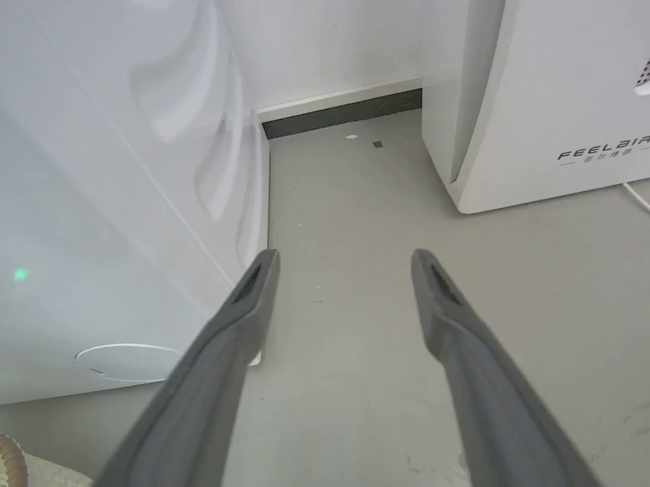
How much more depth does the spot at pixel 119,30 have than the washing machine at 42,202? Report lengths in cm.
Around 5.4 centimetres deeper.
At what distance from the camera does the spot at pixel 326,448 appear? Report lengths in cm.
I'd say 35.0 centimetres.
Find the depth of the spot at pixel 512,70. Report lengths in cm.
Maybe 30.5 centimetres.
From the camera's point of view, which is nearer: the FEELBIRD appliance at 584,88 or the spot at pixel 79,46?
The spot at pixel 79,46, I think.
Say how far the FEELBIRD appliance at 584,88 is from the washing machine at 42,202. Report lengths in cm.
~46.4 centimetres
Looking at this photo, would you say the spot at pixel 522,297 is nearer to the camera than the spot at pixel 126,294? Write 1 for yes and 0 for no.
0
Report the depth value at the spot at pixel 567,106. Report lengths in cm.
Close to 34.1 centimetres.
